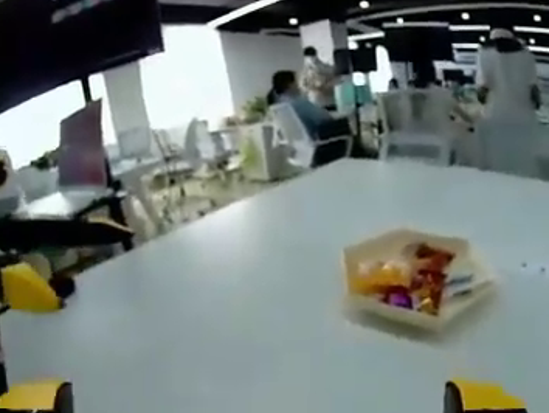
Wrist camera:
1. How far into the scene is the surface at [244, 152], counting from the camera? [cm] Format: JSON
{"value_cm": 427.0}
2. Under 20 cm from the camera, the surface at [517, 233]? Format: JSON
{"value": false}
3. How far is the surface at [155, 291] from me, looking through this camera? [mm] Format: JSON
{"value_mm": 481}
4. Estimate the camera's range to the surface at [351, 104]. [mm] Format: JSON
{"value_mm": 3866}
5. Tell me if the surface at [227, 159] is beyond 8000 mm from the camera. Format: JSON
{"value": false}
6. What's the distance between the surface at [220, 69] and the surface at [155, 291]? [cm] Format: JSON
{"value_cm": 568.6}
